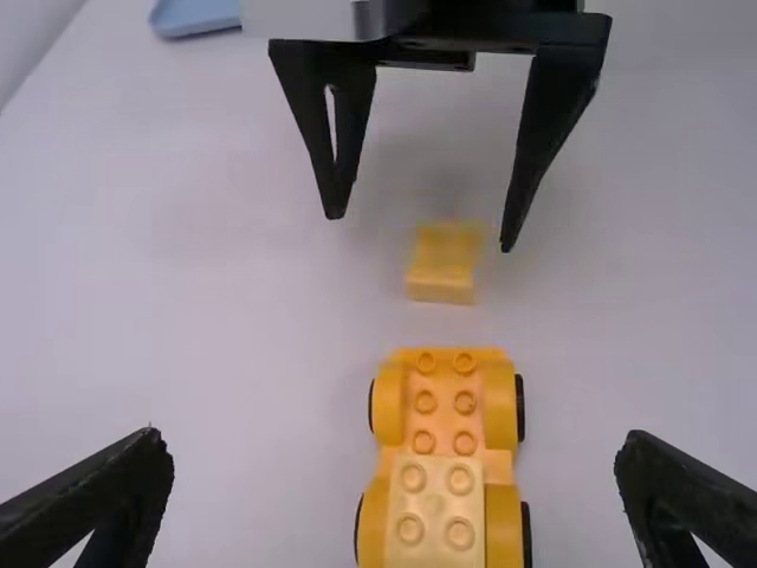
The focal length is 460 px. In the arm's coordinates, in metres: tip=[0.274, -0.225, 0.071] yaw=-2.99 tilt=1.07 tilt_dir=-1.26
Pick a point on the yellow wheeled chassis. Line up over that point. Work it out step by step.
Yellow wheeled chassis: pixel (444, 402)
Where the gripper would land: (447, 506)
Offset right in the image ≈ 0.000 m
Offset up in the image ≈ 0.037 m
Image right, in the arm's axes = (cos(yaw), sin(yaw)) = (cos(-2.99), sin(-2.99)) = (-0.989, -0.151)
Image up, in the arm's axes = (-sin(yaw), cos(yaw)) = (0.151, -0.989)
Move = offset right × image right + offset up × image up = 0.000 × (-0.989, -0.151) + 0.037 × (0.151, -0.989) = (0.006, -0.037) m
Target = tip + move = (0.274, -0.225) + (0.006, -0.037) = (0.280, -0.262) m
Distance to move = √(0.006² + (-0.037)²) = 0.037 m
Already lined up (within 0.02 m)? 0.037 ≥ 0.02, so no
